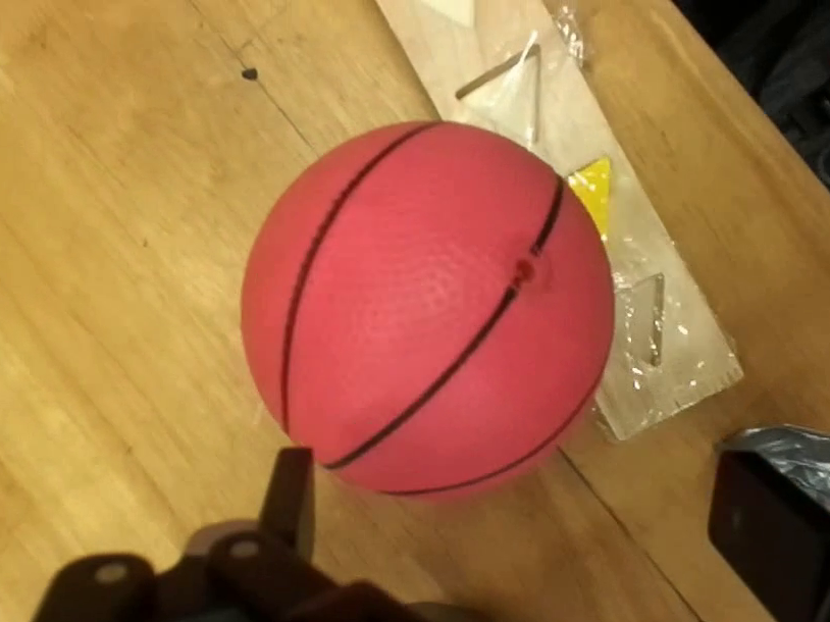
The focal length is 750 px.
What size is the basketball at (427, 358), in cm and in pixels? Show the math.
Real span ≈ 10.5 cm
Edge pixels: (427, 122), (427, 495)
Span in the image = 495 - 122 = 373 px
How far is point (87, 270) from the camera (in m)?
0.317
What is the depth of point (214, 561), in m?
0.111
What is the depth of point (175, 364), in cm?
31.6
